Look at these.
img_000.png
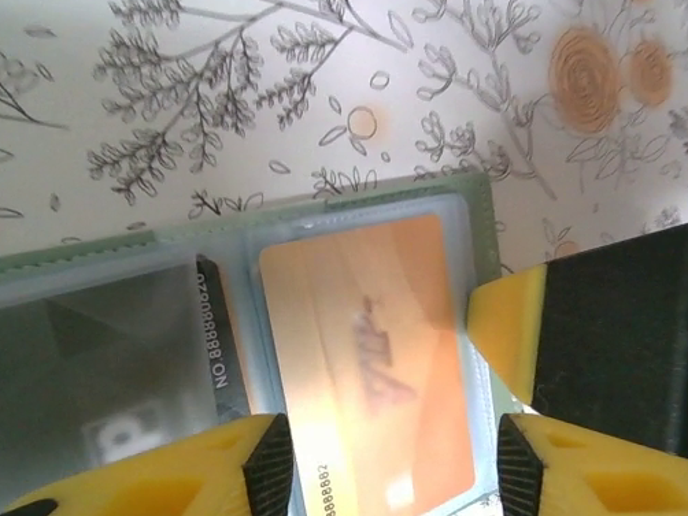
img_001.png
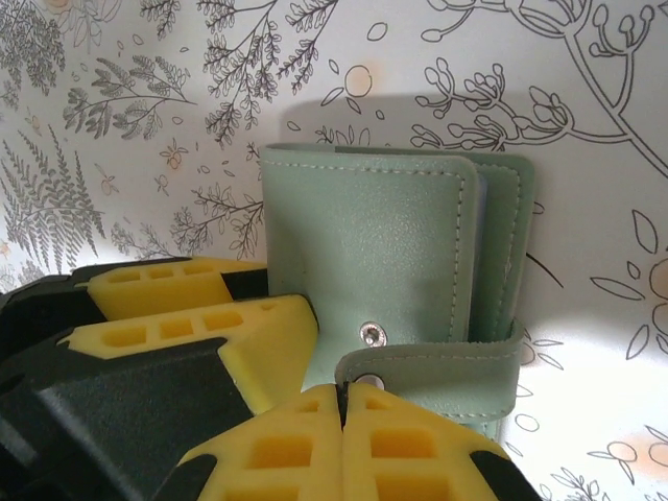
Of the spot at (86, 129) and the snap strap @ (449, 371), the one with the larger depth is the spot at (86, 129).
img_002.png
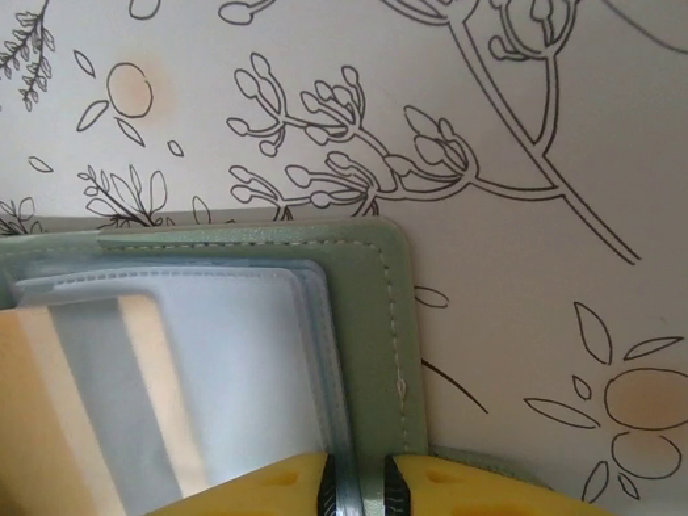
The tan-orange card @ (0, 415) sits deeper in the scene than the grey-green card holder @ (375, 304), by 2.2 cm.
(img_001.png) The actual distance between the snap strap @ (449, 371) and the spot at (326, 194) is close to 5.5 cm.
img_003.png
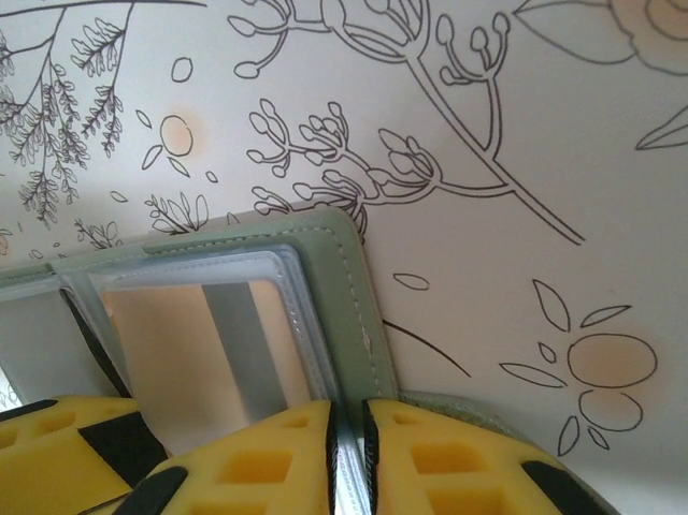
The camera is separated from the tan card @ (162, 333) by 10.2 cm.
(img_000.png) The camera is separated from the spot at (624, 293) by 11.5 cm.
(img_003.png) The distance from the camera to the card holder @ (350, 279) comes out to 8.2 cm.
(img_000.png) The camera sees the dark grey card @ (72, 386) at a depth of 11.9 cm.
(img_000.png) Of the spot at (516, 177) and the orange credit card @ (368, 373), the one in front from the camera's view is the orange credit card @ (368, 373).
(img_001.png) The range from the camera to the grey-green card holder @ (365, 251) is 10.9 cm.
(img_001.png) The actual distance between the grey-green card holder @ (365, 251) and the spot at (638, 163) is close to 6.4 cm.
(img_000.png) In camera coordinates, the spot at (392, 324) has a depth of 15.5 cm.
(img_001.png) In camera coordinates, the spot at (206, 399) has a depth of 9.4 cm.
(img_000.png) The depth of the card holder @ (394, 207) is 15.5 cm.
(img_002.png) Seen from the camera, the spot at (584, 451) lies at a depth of 7.8 cm.
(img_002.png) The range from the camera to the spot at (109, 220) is 9.8 cm.
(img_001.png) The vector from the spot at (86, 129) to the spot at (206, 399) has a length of 18.0 cm.
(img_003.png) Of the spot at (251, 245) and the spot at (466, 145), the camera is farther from the spot at (251, 245).
